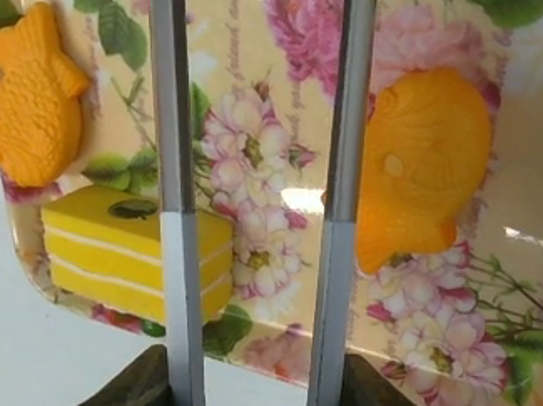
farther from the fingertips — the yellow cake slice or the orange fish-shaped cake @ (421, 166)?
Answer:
the yellow cake slice
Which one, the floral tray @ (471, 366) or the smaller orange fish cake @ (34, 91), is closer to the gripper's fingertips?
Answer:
the floral tray
